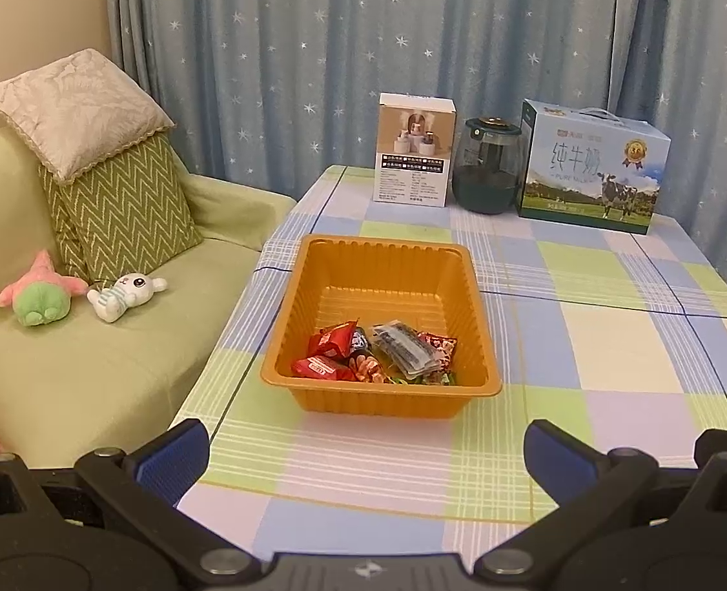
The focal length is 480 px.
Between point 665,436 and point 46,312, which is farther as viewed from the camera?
point 46,312

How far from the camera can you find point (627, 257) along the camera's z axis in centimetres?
76.2

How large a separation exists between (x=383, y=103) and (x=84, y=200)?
2.658 feet

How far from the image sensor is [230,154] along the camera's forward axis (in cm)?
146.1

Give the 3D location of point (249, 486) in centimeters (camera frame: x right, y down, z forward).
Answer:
(-10.0, 16.6, 39.1)

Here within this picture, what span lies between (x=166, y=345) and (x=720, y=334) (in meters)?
1.086

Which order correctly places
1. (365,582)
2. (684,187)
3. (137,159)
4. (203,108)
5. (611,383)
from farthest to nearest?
(203,108)
(137,159)
(684,187)
(611,383)
(365,582)

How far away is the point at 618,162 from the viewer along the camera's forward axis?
778 mm

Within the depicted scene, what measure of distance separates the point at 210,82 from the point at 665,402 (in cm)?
147.5

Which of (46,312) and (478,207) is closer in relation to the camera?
(478,207)

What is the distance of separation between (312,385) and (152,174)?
3.546 ft

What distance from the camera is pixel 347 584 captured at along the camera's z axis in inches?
2.17

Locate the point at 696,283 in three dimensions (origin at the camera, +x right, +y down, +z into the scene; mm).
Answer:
(585, -24, 700)

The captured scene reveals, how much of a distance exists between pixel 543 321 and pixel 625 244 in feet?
1.137

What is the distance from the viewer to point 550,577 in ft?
0.184

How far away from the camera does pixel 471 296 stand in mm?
534

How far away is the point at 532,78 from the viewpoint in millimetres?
1018

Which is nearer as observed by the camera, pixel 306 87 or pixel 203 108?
pixel 306 87

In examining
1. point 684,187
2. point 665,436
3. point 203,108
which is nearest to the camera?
point 665,436

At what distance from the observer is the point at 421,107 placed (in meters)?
0.786

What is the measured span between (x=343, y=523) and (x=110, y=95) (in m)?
1.267

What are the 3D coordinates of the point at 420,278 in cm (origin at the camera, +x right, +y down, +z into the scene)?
(7.5, -2.2, 63.6)

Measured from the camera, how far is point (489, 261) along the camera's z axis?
726mm
